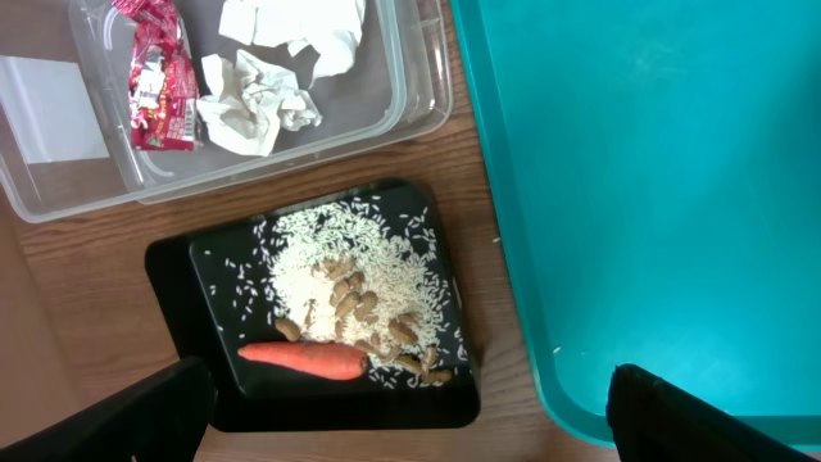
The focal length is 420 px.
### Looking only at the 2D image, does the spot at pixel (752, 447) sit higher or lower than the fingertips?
lower

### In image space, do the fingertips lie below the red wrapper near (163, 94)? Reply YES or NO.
YES

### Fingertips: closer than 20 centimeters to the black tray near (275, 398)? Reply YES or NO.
NO

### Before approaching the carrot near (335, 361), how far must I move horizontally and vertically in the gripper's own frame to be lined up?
6.3 centimeters left and 17.6 centimeters down

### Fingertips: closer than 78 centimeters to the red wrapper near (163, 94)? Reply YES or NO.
YES

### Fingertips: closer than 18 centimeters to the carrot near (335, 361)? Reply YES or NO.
NO

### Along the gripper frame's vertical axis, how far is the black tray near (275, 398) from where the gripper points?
25.1 centimeters down

